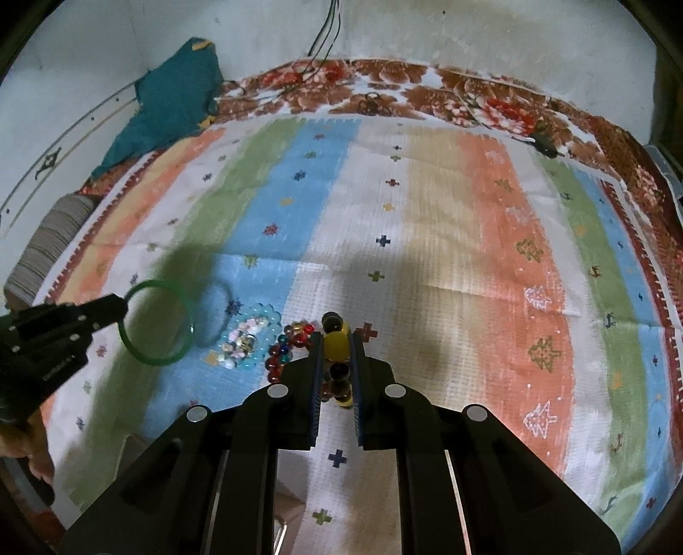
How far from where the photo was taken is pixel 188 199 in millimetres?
385

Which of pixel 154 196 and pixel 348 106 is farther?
pixel 348 106

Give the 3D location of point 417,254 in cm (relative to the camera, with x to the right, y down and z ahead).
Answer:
(8.4, -2.7, 27.8)

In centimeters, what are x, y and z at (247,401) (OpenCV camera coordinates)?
(-2.9, 3.8, 7.2)

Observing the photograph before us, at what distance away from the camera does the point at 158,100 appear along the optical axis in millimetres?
569

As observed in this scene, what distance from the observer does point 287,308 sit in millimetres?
256

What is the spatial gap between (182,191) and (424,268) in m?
0.43

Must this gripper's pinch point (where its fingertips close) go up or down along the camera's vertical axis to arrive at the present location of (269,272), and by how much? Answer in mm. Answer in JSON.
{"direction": "up", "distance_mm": 44}

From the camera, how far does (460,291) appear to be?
0.25 m

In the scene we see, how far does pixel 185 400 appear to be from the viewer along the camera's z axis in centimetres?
20.7

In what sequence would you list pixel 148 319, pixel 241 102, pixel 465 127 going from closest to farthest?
pixel 148 319 → pixel 465 127 → pixel 241 102

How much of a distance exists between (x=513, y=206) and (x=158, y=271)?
1.689ft

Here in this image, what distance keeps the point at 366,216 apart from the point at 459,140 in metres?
0.29

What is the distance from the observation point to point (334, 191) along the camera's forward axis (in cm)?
35.2

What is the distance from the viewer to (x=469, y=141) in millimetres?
418

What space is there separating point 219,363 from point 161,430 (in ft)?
0.34

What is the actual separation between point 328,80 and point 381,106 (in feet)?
0.82

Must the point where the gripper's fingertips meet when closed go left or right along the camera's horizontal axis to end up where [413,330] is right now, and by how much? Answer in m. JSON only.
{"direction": "right", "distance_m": 0.065}

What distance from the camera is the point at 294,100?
0.58 m

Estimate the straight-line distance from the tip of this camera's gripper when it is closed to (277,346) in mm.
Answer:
123

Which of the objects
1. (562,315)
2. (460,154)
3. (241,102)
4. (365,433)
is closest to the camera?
(365,433)

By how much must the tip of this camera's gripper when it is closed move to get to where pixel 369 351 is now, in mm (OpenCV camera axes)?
(24, 27, 95)

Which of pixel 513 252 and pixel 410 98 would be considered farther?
pixel 410 98

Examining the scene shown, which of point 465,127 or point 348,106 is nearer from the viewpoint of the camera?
point 465,127

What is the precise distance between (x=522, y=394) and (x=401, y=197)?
277 millimetres

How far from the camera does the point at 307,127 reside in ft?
1.58

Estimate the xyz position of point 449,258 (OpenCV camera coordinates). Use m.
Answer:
(0.119, -0.023, 0.270)
